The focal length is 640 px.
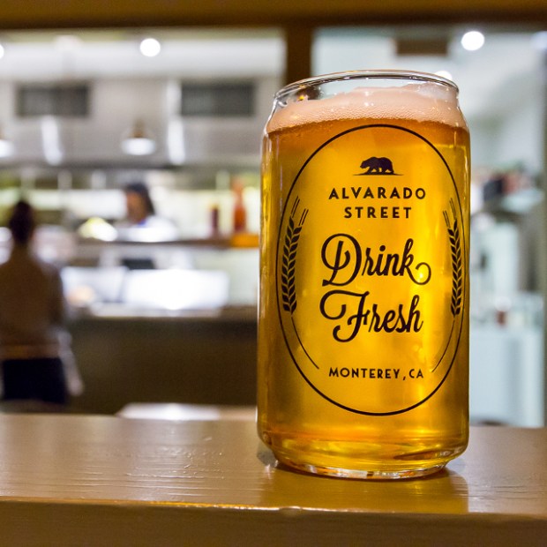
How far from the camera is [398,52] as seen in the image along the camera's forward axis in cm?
218

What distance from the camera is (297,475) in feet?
1.10

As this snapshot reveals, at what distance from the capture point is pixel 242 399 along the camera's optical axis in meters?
3.69

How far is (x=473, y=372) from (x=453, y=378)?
3.54 metres

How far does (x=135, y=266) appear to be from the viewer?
4660mm

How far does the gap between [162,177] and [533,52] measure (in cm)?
275

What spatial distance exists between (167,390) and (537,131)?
2.77 meters

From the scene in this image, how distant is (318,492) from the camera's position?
301 mm

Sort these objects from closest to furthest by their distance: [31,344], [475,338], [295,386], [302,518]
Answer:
[302,518] < [295,386] < [31,344] < [475,338]

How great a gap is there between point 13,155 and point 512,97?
12.2ft

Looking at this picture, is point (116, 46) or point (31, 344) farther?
point (116, 46)

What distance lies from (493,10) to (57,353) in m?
2.38

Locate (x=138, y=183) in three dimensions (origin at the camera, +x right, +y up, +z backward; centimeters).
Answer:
(-97, 65, -459)

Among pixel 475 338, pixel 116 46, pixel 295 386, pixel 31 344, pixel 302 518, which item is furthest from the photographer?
pixel 116 46

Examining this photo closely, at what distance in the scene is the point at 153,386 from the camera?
12.3 feet

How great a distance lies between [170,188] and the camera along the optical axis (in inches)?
197

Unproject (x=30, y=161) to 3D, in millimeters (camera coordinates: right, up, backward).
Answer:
(-1882, 871, -4945)

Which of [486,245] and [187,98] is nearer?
[486,245]

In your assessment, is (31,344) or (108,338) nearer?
(31,344)

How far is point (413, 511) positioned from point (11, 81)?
5.42m

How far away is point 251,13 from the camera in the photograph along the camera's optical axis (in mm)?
1624

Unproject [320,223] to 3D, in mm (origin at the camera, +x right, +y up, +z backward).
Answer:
(25, 26, -333)

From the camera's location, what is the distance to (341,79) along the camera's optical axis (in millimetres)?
355
